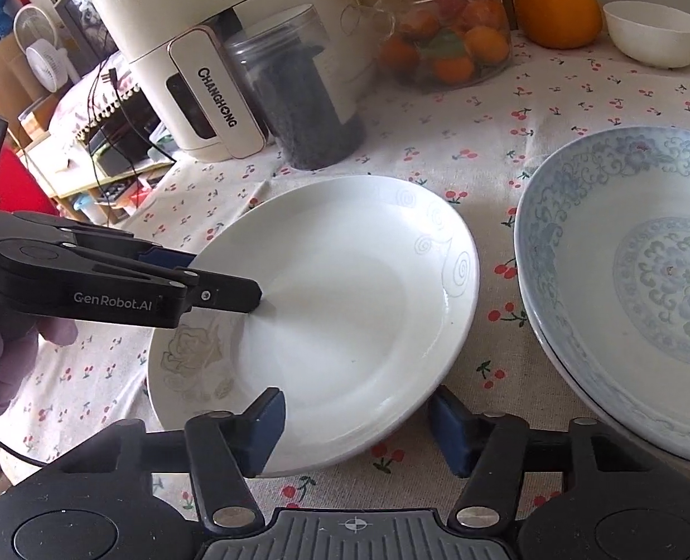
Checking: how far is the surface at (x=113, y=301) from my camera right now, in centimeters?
Roughly 15.0 centimeters.
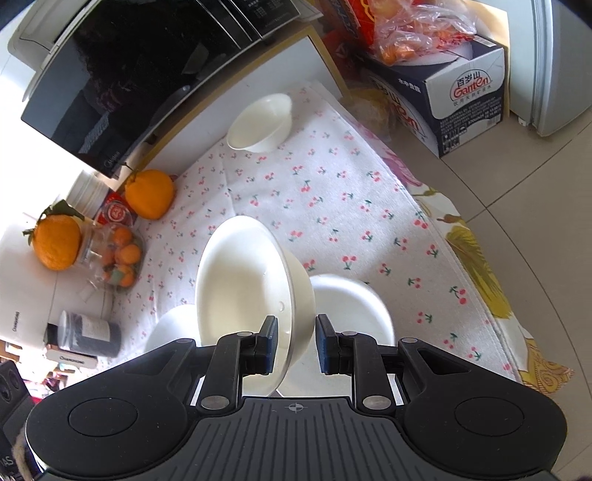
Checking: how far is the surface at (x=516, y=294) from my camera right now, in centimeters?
Roughly 41.8 centimeters.
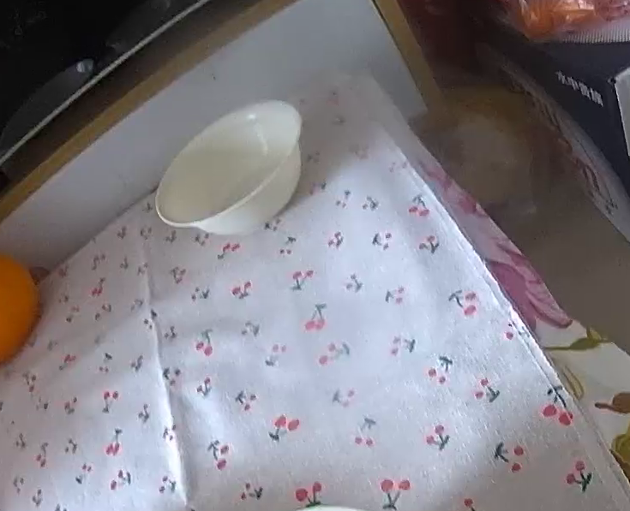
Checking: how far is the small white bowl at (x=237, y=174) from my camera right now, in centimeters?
Roughly 47.9 centimeters.
